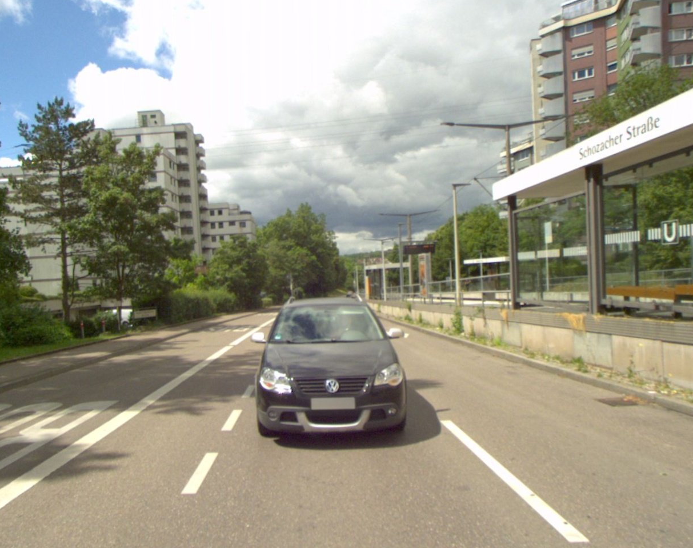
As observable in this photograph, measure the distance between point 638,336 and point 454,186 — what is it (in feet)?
33.9

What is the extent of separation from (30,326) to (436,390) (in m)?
16.5

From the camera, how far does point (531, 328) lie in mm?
11683

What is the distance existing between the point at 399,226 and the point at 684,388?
2175cm

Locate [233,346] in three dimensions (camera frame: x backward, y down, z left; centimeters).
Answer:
(-1684, 244, 382)

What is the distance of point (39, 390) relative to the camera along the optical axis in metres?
9.54

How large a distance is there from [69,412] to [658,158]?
31.5 feet

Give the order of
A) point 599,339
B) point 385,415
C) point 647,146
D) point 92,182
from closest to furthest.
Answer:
1. point 385,415
2. point 647,146
3. point 599,339
4. point 92,182

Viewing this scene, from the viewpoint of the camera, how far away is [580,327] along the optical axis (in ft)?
31.5

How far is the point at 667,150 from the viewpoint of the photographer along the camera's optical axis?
758 cm

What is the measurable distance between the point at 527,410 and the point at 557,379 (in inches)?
93.0

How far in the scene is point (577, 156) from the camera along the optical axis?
30.8 feet

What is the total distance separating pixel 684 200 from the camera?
34543mm

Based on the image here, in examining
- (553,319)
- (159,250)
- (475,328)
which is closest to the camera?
(553,319)

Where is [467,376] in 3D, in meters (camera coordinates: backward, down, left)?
(-10.08, 1.99, -2.24)

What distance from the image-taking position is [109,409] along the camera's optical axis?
305 inches

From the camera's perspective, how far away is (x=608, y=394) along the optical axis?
779 centimetres

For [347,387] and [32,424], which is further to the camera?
[32,424]

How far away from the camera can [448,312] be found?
18.5 metres

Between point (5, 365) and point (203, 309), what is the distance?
2266 centimetres

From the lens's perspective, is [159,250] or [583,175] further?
[159,250]

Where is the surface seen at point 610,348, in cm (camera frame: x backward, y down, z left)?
(-877, 124, -419)

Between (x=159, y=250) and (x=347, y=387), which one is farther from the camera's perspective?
(x=159, y=250)
